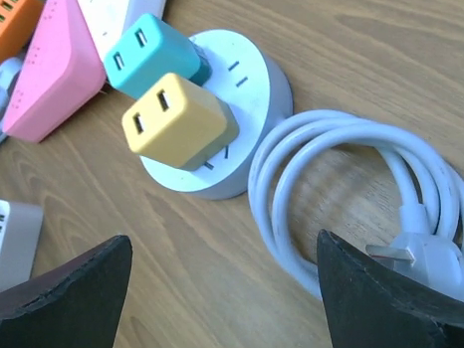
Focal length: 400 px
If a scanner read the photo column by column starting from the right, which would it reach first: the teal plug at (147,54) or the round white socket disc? the round white socket disc
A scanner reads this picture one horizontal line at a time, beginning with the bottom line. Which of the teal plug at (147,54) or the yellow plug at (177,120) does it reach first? the yellow plug
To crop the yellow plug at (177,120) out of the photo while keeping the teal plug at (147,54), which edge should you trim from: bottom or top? bottom
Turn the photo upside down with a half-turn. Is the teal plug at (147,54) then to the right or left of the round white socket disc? right
